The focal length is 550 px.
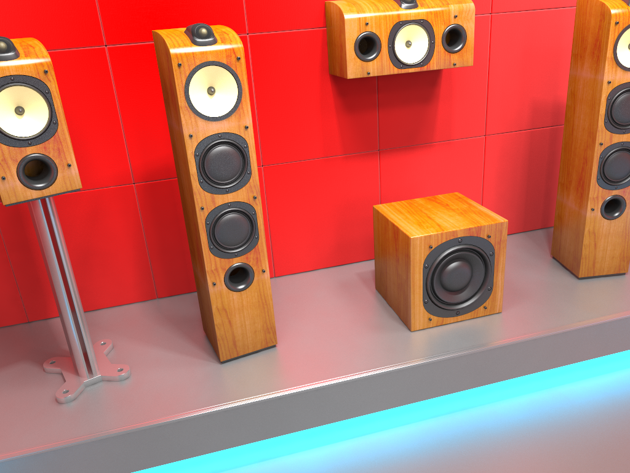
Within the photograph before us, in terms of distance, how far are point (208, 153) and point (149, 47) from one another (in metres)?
0.64

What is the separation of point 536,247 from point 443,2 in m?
1.17

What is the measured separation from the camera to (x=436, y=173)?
2412mm

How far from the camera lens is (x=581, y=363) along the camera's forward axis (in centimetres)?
208

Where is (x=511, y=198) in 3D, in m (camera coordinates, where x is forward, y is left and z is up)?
(2.56, -0.92, 0.18)

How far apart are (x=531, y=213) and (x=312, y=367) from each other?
1.46 metres

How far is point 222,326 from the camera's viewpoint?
69.5 inches

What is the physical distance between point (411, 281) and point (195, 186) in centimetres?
78

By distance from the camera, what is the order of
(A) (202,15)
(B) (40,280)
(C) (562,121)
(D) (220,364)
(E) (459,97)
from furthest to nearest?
1. (C) (562,121)
2. (E) (459,97)
3. (B) (40,280)
4. (A) (202,15)
5. (D) (220,364)

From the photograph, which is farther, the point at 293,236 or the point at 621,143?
the point at 293,236

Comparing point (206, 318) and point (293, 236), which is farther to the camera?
point (293, 236)

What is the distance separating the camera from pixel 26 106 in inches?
56.5

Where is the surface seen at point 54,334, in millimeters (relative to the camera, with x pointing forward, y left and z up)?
(2068, 988, -372)

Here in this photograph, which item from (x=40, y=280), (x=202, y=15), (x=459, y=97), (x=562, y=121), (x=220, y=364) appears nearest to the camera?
(x=220, y=364)

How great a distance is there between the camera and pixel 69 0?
5.98 feet

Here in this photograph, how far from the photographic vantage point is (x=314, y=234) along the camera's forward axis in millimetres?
2361

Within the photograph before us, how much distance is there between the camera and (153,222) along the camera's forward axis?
85.0 inches

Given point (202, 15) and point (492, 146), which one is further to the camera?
point (492, 146)

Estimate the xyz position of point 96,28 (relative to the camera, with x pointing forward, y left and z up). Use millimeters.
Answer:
(1871, 750, 714)

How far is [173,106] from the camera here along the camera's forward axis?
1.57 metres

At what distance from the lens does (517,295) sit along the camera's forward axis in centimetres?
209

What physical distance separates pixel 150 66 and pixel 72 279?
0.81 metres

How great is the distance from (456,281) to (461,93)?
0.88 meters
